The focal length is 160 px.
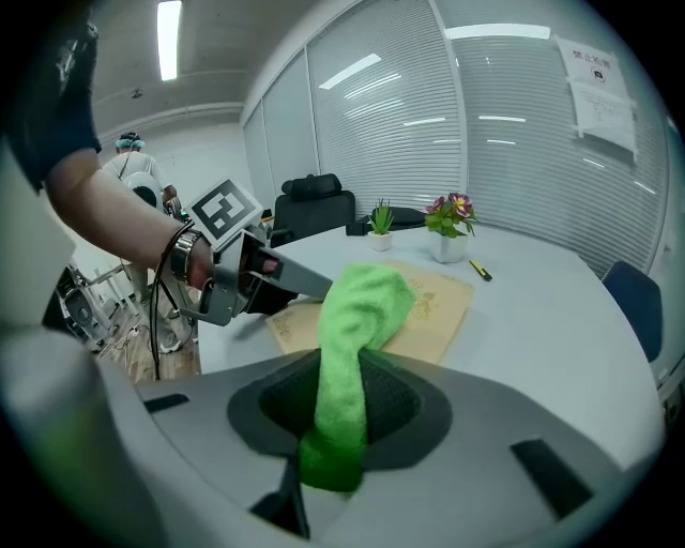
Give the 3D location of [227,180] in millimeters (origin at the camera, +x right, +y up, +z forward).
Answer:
(-124, 98, 139)

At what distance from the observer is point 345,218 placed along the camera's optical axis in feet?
3.53

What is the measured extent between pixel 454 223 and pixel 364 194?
894 millimetres

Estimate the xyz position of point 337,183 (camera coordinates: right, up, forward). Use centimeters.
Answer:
(-3.4, 60.8, 104.0)

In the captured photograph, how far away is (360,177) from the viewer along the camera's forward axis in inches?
39.81

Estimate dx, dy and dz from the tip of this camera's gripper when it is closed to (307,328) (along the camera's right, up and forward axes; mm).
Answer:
(-28, -5, 51)

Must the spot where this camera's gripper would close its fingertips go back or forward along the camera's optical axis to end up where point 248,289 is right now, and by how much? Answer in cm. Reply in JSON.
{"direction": "forward", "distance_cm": 7.3}

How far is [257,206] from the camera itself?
5.88 inches

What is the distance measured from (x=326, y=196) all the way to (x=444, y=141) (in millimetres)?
798

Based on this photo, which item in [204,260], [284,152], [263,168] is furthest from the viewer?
[263,168]

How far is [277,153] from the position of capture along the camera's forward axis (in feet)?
5.27

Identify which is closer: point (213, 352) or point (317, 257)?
point (213, 352)

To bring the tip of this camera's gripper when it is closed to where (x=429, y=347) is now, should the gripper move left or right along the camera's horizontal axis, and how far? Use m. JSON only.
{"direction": "right", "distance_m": 0.085}

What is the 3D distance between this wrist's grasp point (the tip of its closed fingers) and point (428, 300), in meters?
0.12

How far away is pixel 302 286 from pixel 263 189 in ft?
9.02

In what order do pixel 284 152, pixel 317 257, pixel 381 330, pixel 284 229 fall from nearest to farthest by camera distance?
pixel 381 330 → pixel 317 257 → pixel 284 229 → pixel 284 152

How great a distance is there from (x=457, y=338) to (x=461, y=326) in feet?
0.08

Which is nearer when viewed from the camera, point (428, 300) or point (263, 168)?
point (428, 300)

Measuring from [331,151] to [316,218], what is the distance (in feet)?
1.86

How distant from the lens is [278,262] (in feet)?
0.53

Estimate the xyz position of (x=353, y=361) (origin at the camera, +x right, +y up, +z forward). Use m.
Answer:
(0.007, -0.056, 0.093)

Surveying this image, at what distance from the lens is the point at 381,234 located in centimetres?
41.1

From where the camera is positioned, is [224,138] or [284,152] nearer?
[284,152]

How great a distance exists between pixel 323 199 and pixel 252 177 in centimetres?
239.2

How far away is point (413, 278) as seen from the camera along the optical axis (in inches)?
8.20

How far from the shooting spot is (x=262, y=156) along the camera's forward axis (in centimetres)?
190.2

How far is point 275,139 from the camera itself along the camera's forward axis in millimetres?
1526
